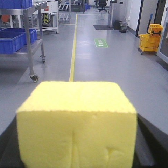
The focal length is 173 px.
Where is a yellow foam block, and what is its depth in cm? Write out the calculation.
Position in the image: (77, 122)
Edges: (17, 124), (136, 124)
Size in pixels = 136 - 17 = 119 px
Real size ≈ 5.3 cm
Depth = focal length · real size / size in pixels = 173 · 5.3 / 119 = 7.7 cm
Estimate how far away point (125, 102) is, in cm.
8.5
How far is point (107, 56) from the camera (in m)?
3.076
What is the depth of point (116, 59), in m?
2.978
